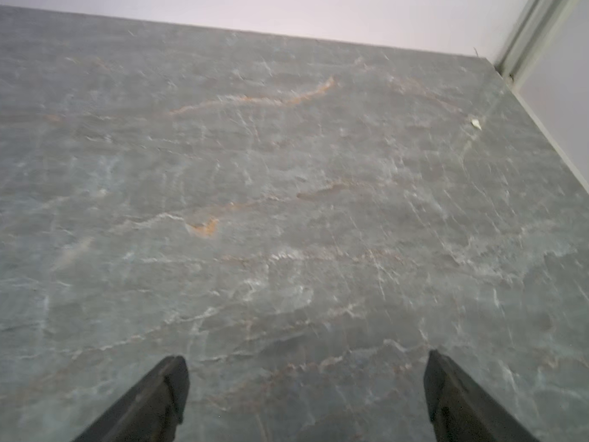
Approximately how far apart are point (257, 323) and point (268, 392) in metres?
0.032

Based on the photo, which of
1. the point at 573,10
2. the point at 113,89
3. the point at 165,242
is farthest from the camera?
the point at 573,10

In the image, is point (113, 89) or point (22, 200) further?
point (113, 89)

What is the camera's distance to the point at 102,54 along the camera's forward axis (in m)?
0.324

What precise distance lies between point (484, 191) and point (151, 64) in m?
0.352

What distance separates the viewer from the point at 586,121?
287mm

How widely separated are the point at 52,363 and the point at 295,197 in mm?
160

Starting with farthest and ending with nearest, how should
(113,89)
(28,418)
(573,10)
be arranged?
(573,10) → (113,89) → (28,418)

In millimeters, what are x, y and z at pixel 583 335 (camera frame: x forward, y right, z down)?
(162, 167, 62)

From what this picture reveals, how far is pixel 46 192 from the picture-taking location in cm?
20.4

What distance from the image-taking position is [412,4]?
326 millimetres

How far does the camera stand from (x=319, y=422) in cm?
13.4

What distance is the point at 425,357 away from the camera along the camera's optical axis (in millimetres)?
152

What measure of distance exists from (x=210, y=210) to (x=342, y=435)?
0.145 metres

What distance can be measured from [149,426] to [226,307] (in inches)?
3.23

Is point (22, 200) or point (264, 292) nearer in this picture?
point (264, 292)

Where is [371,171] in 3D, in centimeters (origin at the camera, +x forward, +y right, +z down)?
(23.4, 6.4, -3.9)

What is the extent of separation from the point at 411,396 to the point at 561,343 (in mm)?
97

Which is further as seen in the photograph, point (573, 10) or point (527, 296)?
point (573, 10)

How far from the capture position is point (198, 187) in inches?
8.44

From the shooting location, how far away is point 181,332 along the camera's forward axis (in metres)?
0.154

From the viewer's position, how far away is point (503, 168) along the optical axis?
0.246 metres

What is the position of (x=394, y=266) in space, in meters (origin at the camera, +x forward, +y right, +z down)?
(0.183, 0.065, 0.027)
